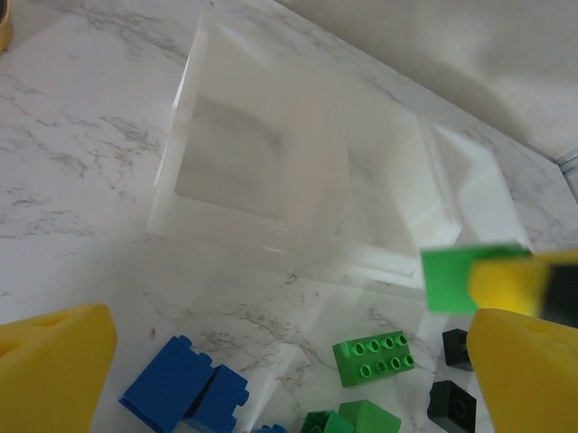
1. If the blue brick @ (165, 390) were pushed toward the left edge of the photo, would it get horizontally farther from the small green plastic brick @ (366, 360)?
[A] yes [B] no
[A] yes
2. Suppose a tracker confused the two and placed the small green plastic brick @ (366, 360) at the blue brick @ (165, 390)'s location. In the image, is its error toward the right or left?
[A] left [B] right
[A] left
